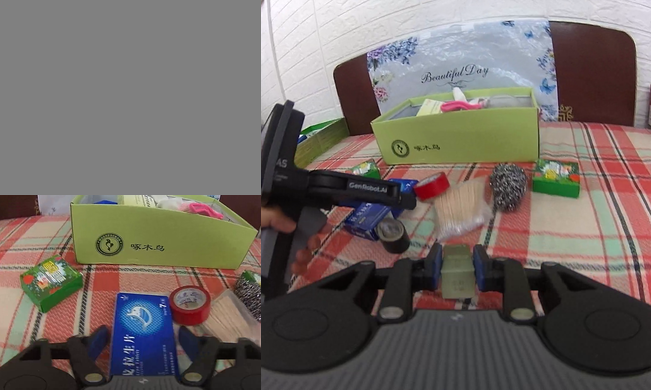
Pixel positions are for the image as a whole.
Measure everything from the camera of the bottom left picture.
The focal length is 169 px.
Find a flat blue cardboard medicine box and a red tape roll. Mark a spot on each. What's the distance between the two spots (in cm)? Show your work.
Flat blue cardboard medicine box: at (144, 329), depth ≈ 14.5 cm
Red tape roll: at (190, 304), depth ≈ 16.9 cm
Offset across the image ≈ 5.1 cm
Depth offset = 16.9 - 14.5 = 2.4 cm
Straight-line distance = √(offset across the image² + depth offset²) = √(5.1² + 2.4²) = 5.6 cm
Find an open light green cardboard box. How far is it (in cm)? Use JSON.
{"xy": [159, 243], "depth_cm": 21.4}
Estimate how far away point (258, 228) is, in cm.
45.4
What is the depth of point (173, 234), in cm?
20.4
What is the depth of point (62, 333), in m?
0.15
